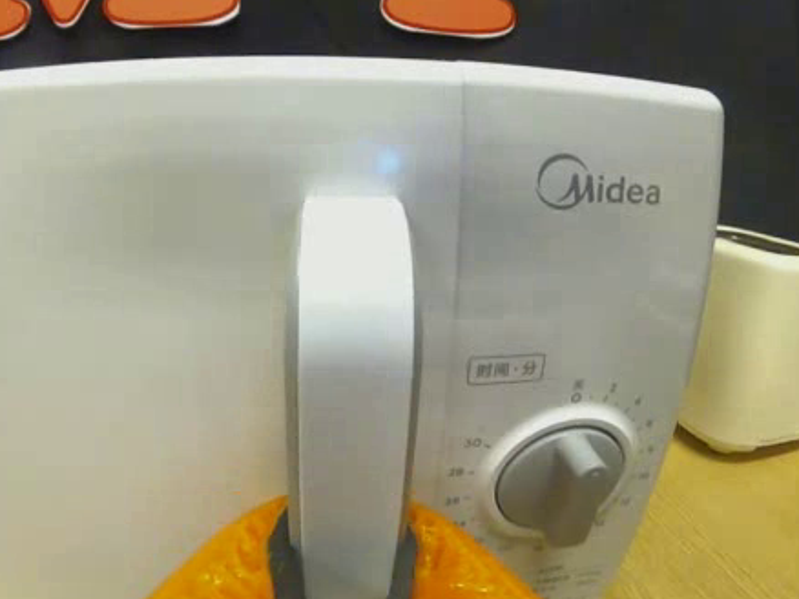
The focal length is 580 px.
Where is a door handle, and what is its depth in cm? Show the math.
Pixel: (352, 393)
Edge pixels: (287, 435), (411, 435)
Span in the image = 411 - 287 = 124 px
True span: about 2.3 cm
Depth = focal length * true span / span in the image = 580 * 2.3 / 124 = 10.8 cm
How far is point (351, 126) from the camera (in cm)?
11.6
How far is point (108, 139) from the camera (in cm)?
11.5
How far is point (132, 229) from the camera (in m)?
0.120
